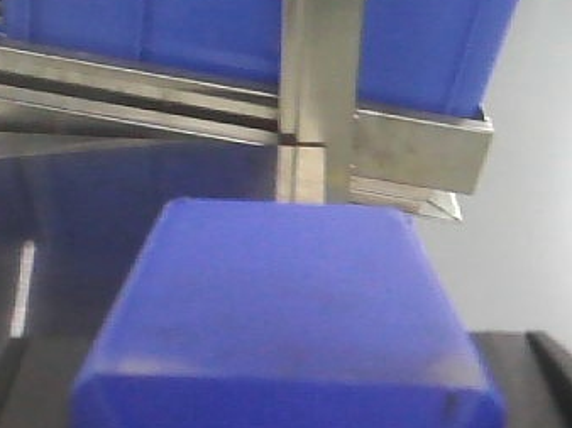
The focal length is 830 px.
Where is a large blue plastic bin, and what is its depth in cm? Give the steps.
Location: (286, 401)
Opposite edges: (73, 399), (500, 399)
Apparent size = 500 - 73 = 427 px
True size ≈ 3.9 cm
Distance from the camera = focal length * true size / apparent size = 830 * 3.9 / 427 = 7.6 cm
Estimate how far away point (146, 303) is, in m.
0.091
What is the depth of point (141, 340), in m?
0.083
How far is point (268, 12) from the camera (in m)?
0.737
